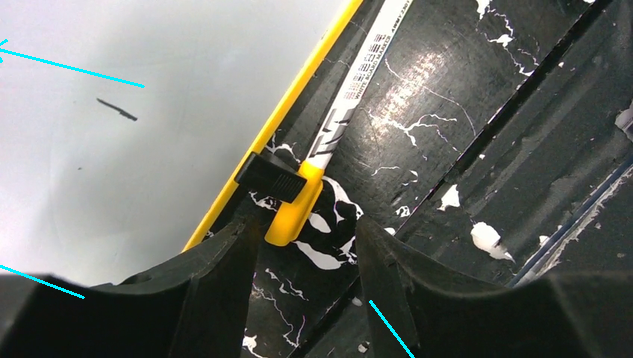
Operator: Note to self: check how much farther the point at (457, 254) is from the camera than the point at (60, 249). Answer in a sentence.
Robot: Depth difference is 72 mm.
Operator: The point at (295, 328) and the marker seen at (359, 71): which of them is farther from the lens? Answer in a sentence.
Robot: That would be the point at (295, 328).
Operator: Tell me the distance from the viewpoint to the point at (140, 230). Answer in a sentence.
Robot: Its depth is about 114 mm.
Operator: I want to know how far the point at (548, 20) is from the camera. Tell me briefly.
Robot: 142 mm or so.
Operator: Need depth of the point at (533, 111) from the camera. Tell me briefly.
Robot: About 153 mm from the camera.
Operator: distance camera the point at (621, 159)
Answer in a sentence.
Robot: That's 158 mm.
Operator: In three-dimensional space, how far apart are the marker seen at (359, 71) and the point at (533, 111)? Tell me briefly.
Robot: Estimated: 87 mm.
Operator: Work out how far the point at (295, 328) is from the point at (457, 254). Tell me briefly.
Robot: Around 95 mm.
